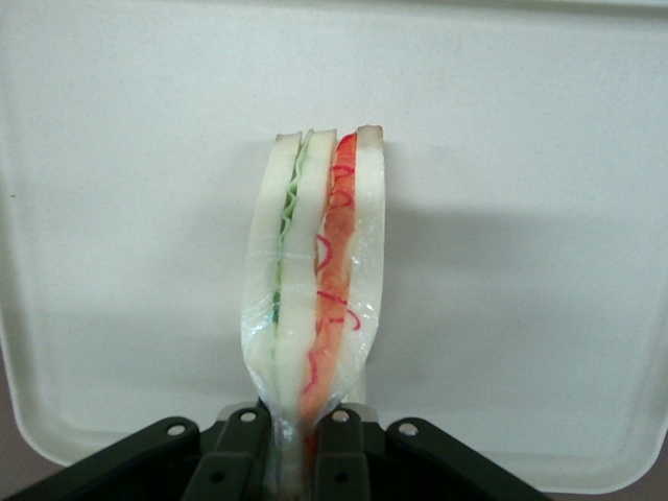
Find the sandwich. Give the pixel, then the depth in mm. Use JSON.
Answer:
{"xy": [313, 283], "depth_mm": 129}

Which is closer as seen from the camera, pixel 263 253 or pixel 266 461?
pixel 266 461

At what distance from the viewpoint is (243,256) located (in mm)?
217

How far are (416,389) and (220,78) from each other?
19.9 cm

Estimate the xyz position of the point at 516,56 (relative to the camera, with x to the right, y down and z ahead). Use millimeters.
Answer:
(84, -94, 189)

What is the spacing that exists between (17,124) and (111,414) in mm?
170

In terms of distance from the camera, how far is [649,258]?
0.705ft

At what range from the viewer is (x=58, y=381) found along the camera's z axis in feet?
0.785

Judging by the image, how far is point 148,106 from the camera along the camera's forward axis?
197mm

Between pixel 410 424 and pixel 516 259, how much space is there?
137 mm

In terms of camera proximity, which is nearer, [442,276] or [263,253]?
[263,253]

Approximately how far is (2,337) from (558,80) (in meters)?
0.325

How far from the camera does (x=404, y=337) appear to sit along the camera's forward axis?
0.752ft

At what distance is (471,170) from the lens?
20.4cm

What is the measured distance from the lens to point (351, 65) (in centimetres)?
19.1

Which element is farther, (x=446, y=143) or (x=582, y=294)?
(x=582, y=294)

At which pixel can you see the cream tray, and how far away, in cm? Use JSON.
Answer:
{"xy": [522, 209], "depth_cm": 20.9}

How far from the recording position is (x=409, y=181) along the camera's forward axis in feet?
0.673

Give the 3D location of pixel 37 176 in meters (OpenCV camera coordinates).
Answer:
(-0.154, -0.041, 0.206)
